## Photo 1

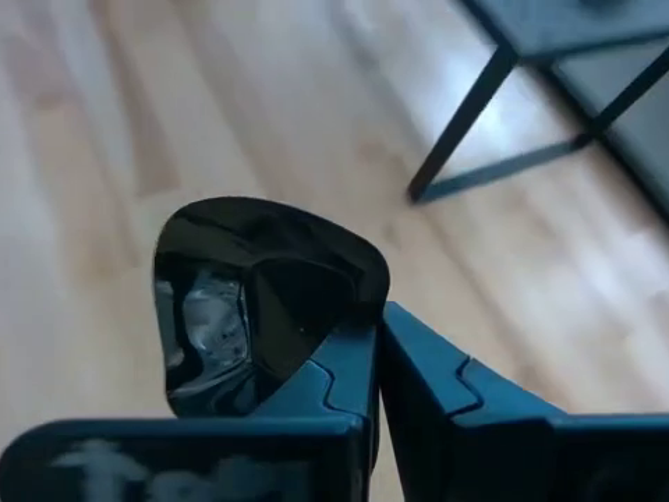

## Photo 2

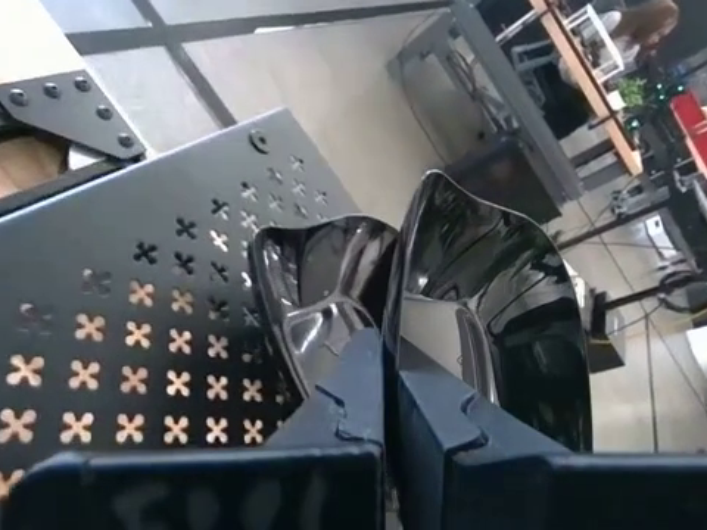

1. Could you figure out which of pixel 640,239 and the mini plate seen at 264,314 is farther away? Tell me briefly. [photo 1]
Pixel 640,239, by depth.
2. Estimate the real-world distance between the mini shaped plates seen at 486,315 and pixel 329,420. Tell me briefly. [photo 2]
My estimate is 9 centimetres.
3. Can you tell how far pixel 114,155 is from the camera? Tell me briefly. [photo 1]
Its depth is about 32 centimetres.
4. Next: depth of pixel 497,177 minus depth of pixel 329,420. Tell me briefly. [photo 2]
The gap is 236 centimetres.
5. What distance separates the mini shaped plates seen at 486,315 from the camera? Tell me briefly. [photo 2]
That's 15 centimetres.
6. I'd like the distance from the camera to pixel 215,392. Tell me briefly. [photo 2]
About 13 centimetres.
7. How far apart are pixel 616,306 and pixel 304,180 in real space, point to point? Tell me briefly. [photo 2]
Best guess: 354 centimetres.
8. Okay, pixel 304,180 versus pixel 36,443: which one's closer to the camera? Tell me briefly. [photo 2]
pixel 36,443
